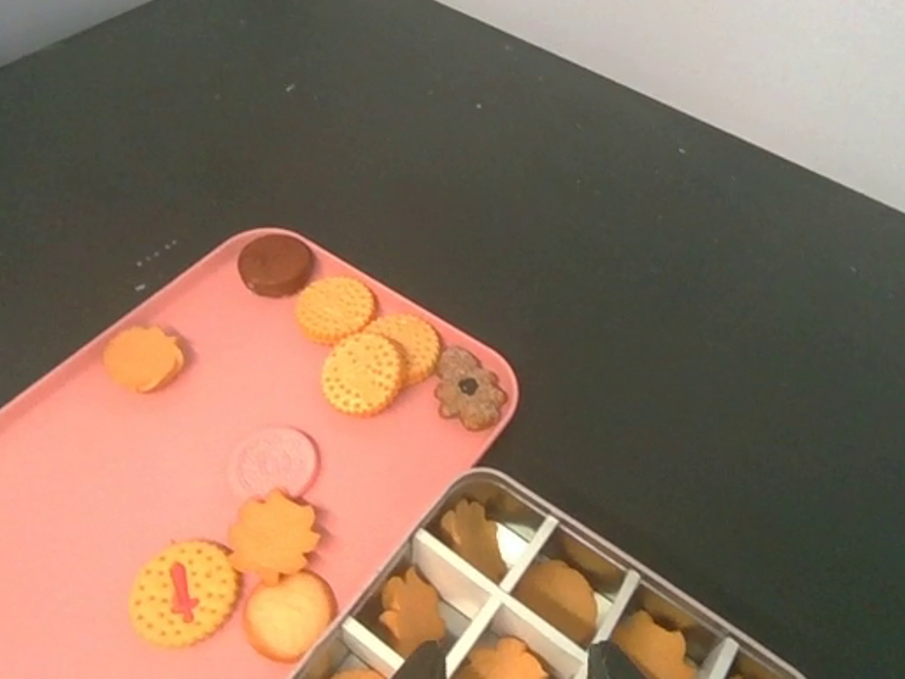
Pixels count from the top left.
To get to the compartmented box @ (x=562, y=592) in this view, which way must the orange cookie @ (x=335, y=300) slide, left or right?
Right
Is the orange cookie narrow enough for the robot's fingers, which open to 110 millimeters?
Yes
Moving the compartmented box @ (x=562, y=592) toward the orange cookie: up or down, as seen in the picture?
Up
